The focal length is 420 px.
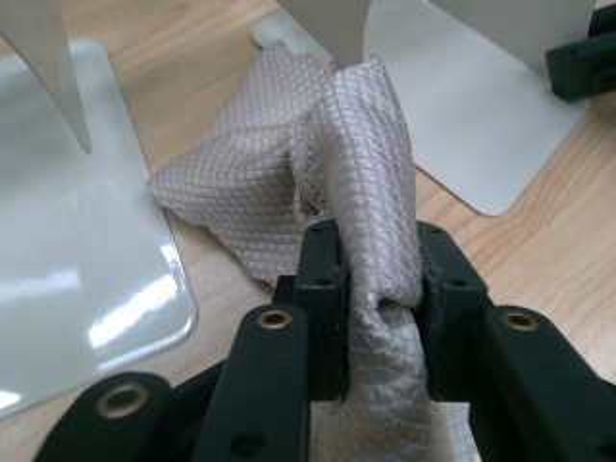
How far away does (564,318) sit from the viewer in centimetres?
14.0

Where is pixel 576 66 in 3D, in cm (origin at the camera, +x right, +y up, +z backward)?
(11.2, 6.9, -16.7)

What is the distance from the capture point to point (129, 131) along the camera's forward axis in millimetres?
163

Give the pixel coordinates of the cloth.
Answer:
(347, 153)

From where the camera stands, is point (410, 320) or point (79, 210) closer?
point (410, 320)

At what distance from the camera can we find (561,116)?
18.1 centimetres

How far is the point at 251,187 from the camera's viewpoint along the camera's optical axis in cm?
11.6

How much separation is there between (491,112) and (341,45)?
7.2 centimetres

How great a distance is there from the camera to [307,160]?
0.101 m

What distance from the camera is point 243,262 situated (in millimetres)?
137

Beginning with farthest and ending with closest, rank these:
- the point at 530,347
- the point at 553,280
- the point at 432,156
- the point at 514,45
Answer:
1. the point at 514,45
2. the point at 432,156
3. the point at 553,280
4. the point at 530,347

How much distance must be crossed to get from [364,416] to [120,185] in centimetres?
11.9

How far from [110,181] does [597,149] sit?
0.651 feet

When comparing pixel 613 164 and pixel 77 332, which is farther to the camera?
pixel 613 164

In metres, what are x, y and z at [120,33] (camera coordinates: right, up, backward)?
(-0.082, 0.086, -0.186)

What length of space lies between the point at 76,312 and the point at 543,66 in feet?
0.708

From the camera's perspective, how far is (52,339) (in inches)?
5.06

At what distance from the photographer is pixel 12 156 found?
0.155 meters
